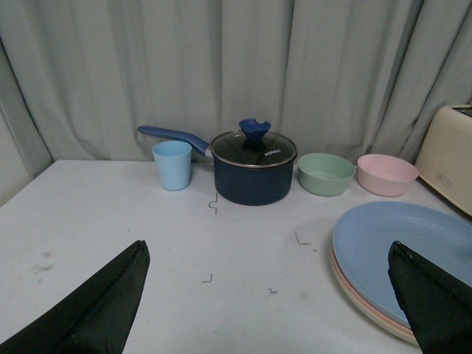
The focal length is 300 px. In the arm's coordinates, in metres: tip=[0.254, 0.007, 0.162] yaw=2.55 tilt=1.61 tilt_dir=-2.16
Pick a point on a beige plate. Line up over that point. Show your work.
Beige plate: pixel (369, 305)
Where the gripper would land: below the image
Offset right in the image ≈ 0.156 m
Offset up in the image ≈ 0.154 m
Image right, in the arm's axes = (cos(yaw), sin(yaw)) = (cos(2.55), sin(2.55)) = (-0.830, 0.558)
Image up, in the arm's axes = (-sin(yaw), cos(yaw)) = (-0.558, -0.830)
Move = offset right × image right + offset up × image up = 0.156 × (-0.830, 0.558) + 0.154 × (-0.558, -0.830) = (-0.215, -0.041) m
Target = tip + move = (0.254, 0.007) + (-0.215, -0.041) = (0.039, -0.034) m
Length of the move = √((-0.215)² + (-0.041)²) = 0.219 m
Lined up before moving (within 0.02 m)? 0.219 ≥ 0.02, so no
